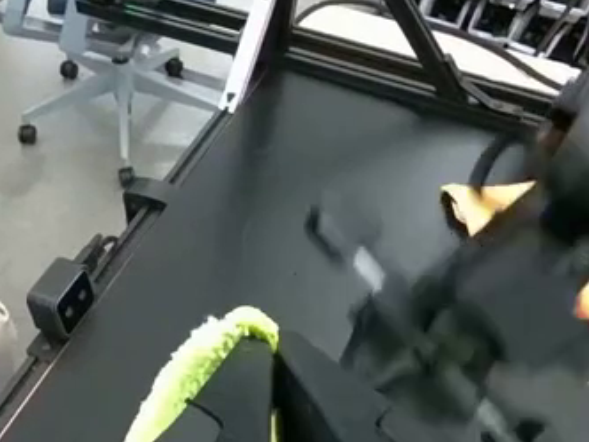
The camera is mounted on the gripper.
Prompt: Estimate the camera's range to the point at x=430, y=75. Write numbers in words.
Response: Twenty-seven inches.

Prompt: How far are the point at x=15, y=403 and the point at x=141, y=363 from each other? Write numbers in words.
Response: Four inches.

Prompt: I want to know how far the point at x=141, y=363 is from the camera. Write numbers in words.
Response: Sixteen inches.

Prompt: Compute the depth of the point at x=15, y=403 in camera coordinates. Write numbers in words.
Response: Fifteen inches.

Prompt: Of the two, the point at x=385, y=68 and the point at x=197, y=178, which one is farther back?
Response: The point at x=385, y=68.

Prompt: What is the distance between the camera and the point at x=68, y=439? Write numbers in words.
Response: Fifteen inches.

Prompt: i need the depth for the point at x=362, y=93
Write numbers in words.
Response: Twenty-seven inches.

